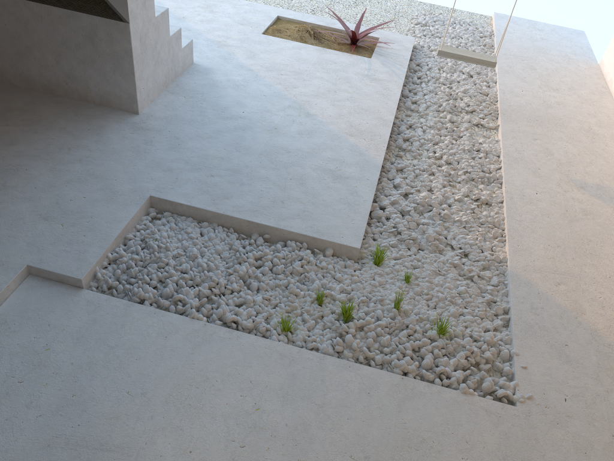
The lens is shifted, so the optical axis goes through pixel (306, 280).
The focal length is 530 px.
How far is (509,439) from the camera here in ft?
7.13

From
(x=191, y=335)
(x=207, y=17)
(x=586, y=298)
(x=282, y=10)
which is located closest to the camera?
(x=191, y=335)

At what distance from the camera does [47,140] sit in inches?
125

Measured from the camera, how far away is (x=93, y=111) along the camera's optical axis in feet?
11.4

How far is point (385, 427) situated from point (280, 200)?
146 centimetres

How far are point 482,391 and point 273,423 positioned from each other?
37.8 inches

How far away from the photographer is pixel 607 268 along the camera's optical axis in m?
3.07

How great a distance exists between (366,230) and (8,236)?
1864mm

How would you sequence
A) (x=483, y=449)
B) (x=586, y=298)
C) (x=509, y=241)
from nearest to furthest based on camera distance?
(x=483, y=449), (x=586, y=298), (x=509, y=241)

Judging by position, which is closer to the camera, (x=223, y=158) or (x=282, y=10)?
(x=223, y=158)

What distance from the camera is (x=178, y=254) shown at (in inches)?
106

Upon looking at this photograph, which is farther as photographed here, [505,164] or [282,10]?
[282,10]

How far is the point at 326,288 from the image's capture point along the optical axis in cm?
269

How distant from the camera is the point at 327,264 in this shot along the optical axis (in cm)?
280

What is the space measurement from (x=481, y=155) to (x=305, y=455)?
109 inches

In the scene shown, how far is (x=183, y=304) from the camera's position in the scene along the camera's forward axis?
2.51 metres

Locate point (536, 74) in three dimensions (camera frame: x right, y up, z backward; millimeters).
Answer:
(2205, 1983, -5090)

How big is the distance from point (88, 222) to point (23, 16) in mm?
1553

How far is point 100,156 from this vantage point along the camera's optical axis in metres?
3.12

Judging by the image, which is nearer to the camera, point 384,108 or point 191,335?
point 191,335

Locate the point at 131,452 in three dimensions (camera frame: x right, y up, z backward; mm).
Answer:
(-642, -628, -1937)

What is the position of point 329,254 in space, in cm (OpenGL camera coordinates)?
(12, 14, -285)

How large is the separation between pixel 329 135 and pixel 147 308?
1871 millimetres
